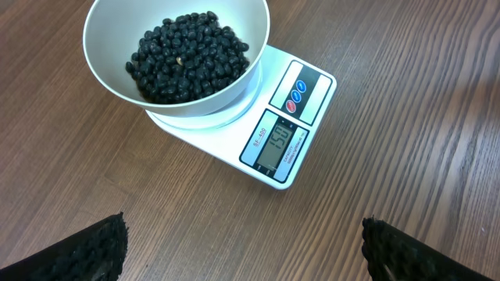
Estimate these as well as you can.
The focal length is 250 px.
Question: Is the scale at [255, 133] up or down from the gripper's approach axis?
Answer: Move the gripper down.

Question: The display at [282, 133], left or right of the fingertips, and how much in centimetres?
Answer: My estimate is 3.5 centimeters to the right.

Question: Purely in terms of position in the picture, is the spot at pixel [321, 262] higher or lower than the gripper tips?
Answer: The spot at pixel [321, 262] is lower in the picture.

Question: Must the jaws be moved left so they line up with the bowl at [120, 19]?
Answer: yes

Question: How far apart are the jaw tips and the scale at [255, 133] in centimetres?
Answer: About 18.9 centimeters from the scale at [255, 133].

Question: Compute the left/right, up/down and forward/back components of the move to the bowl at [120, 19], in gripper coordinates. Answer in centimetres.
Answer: The gripper should go 13.3 centimeters to the left, 7.1 centimeters up and 21.6 centimeters forward.

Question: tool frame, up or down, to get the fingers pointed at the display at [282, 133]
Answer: Move down.

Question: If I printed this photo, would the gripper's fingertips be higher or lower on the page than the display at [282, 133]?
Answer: The gripper's fingertips are lower in the photo.

